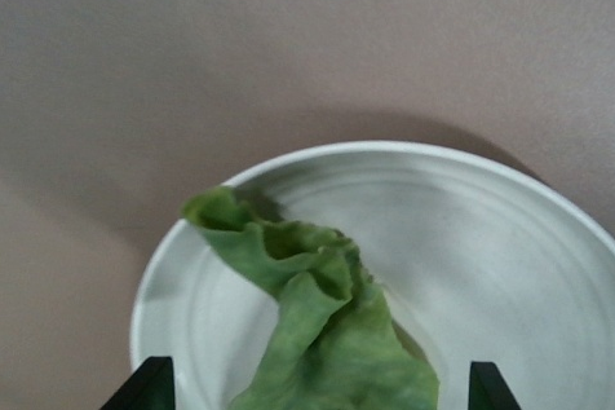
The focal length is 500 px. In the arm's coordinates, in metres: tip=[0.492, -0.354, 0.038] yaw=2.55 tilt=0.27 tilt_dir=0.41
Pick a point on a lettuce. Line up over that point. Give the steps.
Lettuce: at (324, 358)
Where the gripper would land: (328, 366)
Offset right in the picture: about -0.002 m
Offset up in the picture: about 0.002 m
Picture right, in the arm's axes = (cos(yaw), sin(yaw)) = (cos(2.55), sin(2.55)) = (-0.830, 0.558)
Picture up, in the arm's axes = (-sin(yaw), cos(yaw)) = (-0.558, -0.830)
Move = offset right * picture right + offset up * picture up = -0.002 * (-0.830, 0.558) + 0.002 * (-0.558, -0.830) = (0.001, -0.003) m
Goal = tip + move = (0.492, -0.354) + (0.001, -0.003) = (0.493, -0.357) m
Length of the move = sqrt(0.001^2 + (-0.003)^2) = 0.003 m
Already lined up (within 0.02 m)? 0.003 < 0.02, so yes
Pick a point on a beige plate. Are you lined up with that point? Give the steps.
Beige plate: at (557, 294)
Where the gripper would land: (328, 366)
Offset right in the picture: about 0.079 m
Offset up in the picture: about 0.018 m
Picture right, in the arm's axes = (cos(yaw), sin(yaw)) = (cos(2.55), sin(2.55)) = (-0.830, 0.558)
Picture up, in the arm's axes = (-sin(yaw), cos(yaw)) = (-0.558, -0.830)
Move = offset right * picture right + offset up * picture up = 0.079 * (-0.830, 0.558) + 0.018 * (-0.558, -0.830) = (-0.076, 0.029) m
Goal = tip + move = (0.492, -0.354) + (-0.076, 0.029) = (0.416, -0.325) m
Length of the move = sqrt((-0.076)^2 + 0.029^2) = 0.081 m
Lined up (within 0.02 m)? 0.081 >= 0.02, so no
